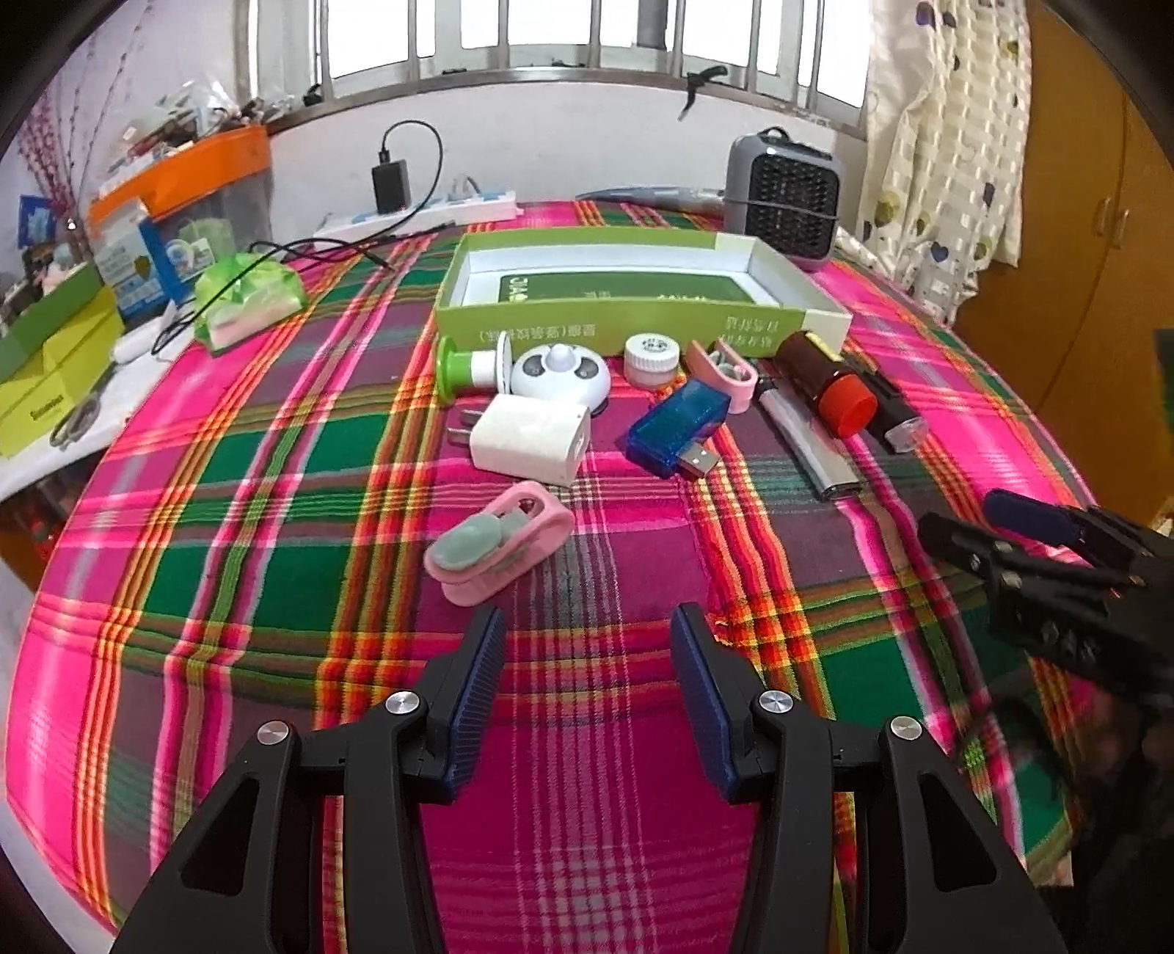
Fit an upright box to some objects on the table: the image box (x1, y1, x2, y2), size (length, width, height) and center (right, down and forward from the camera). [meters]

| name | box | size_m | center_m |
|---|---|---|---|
| pink nail clipper | [423, 481, 575, 606] | [0.045, 0.022, 0.022] | [-0.026, 0.023, 0.138] |

